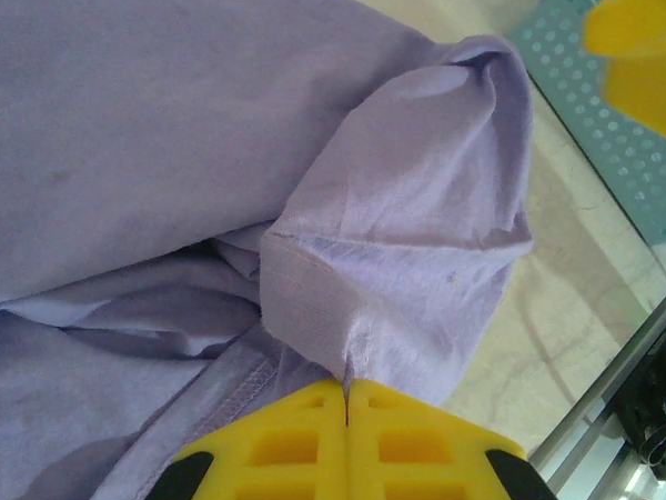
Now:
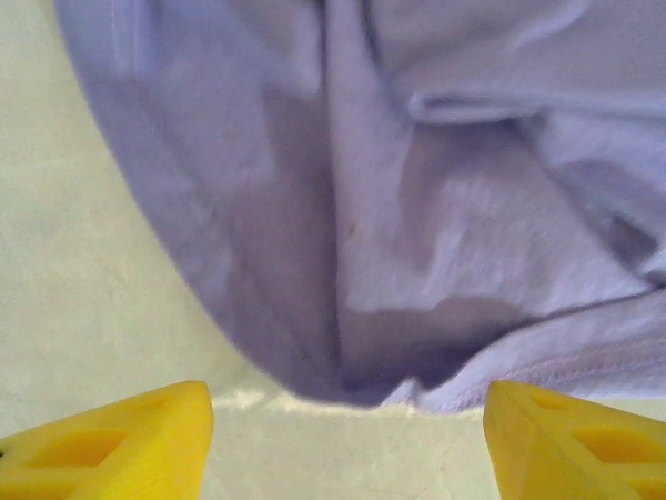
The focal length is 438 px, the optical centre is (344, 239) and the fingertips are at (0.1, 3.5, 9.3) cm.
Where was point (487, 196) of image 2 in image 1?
[24, 377]
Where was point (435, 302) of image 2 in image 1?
[28, 483]
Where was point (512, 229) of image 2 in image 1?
[62, 389]
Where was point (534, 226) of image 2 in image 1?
[77, 377]
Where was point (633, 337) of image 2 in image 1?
[217, 402]
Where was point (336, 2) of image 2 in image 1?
out of view
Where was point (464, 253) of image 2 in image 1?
[34, 429]
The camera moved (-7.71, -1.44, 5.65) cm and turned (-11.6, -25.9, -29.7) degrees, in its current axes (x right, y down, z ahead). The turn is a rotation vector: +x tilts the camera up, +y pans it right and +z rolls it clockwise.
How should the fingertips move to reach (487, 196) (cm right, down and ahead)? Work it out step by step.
In image 1: (24, 377)
Lens distortion: small
Corrected for the turn = (24, 377) rotated by (11.6, 25.9, 29.7) degrees = (261, 174)
Parallax in x = 261 - 487 = -226 px
Pixels from centre = 261 - 344 = -83 px
Depth = (focal length * move right - pixels from centre * move ahead) / parallax = (438 * (-7.71) - (-83) * 5.65) / (-226) = (-3376.98 - (-468.95)) / (-226) = -2908.03 / (-226) = 12.9 cm
Right of the camera = (x - centre x) * depth / focal length = (487 - 344) * 12.9 / 438 = 4.2 cm
Down from the camera = (y - centre y) * depth / focal length = (196 - 239) * 12.9 / 438 = -1.3 cm
From the fingertips = (right, down, depth) - fingertips = (4.2, -1.3, 12.9) - (0.1, 3.5, 9.3) = (4.1, -4.8, 3.6) cm
Between the fingers? no
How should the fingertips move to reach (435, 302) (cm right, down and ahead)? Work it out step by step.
In image 1: (28, 483)
Lens distortion: small
Corrected for the turn = (28, 483) rotated by (11.6, 25.9, 29.7) degrees = (233, 248)
Parallax in x = 233 - 435 = -202 px
Pixels from centre = 233 - 344 = -111 px
Depth = (focal length * move right - pixels from centre * move ahead) / parallax = (438 * (-7.71) - (-111) * 5.65) / (-202) = (-3376.98 - (-627.15)) / (-202) = -2749.83 / (-202) = 13.6 cm
Right of the camera = (x - centre x) * depth / focal length = (435 - 344) * 13.6 / 438 = 2.8 cm
Down from the camera = (y - centre y) * depth / focal length = (302 - 239) * 13.6 / 438 = 2.0 cm
From the fingertips = (right, down, depth) - fingertips = (2.8, 2.0, 13.6) - (0.1, 3.5, 9.3) = (2.7, -1.5, 4.3) cm
Between the fingers? no
